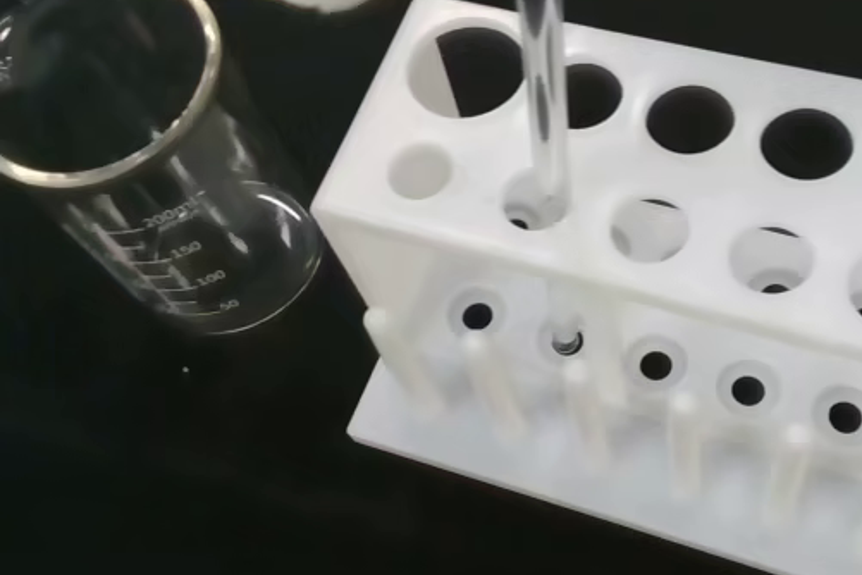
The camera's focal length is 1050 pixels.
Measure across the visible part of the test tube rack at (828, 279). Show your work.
Physical size ≈ 13.1 cm
Edges: (686, 542), (781, 66)
Size in the image = sqrt((781 - 686)^2 + (542 - 66)^2) = 485 px
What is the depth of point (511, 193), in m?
0.252
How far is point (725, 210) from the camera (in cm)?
24.2
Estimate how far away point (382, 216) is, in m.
0.251
